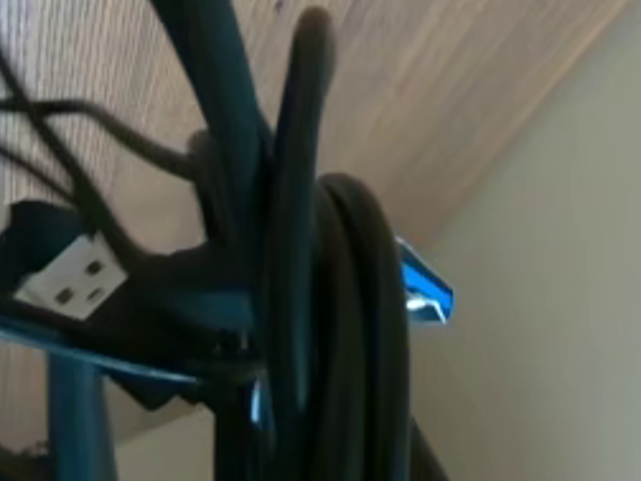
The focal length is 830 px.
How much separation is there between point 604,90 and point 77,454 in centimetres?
47.5

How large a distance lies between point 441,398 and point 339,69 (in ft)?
1.718

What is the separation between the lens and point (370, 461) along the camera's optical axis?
0.072 metres

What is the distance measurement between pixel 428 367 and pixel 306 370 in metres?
0.804

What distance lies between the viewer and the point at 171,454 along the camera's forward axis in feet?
3.235

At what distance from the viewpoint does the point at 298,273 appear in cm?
8.0

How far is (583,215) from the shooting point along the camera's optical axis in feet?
2.006

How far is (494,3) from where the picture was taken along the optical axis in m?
0.427

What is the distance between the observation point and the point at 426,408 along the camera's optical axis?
35.35 inches

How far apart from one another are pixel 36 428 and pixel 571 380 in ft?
1.507

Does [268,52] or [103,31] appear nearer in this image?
[103,31]

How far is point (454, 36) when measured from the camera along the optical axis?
1.452 ft

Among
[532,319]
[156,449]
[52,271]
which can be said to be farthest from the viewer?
[156,449]

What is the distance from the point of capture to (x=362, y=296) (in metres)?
0.080

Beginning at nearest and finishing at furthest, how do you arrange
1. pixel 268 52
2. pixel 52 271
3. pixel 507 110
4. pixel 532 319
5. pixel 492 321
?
pixel 52 271, pixel 268 52, pixel 507 110, pixel 532 319, pixel 492 321

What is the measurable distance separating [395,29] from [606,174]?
0.814 feet

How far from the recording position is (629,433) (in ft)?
2.116

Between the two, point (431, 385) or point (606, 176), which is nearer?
point (606, 176)

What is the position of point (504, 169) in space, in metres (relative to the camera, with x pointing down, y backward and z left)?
(-0.058, -0.663, -0.150)

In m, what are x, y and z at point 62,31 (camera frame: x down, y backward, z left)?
(-0.077, -0.300, 0.094)

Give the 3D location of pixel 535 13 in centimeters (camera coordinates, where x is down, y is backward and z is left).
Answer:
(-13.1, -46.2, -12.4)

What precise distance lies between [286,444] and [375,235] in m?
0.021

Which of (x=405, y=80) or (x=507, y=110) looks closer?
(x=405, y=80)
